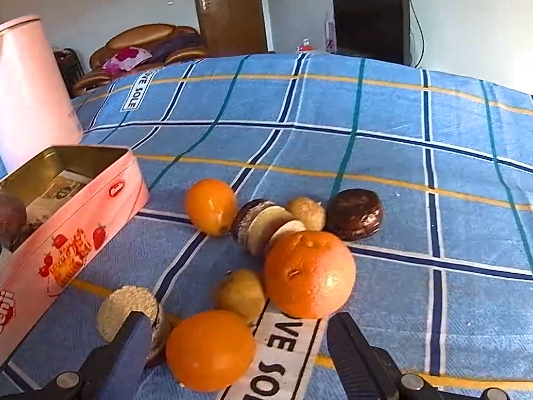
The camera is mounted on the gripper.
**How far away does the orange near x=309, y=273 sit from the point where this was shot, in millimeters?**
~140 millimeters

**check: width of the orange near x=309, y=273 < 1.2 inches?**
No

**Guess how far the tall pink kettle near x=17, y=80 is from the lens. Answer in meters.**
~0.299 meters

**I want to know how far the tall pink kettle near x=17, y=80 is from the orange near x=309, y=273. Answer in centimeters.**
~41.5 centimeters

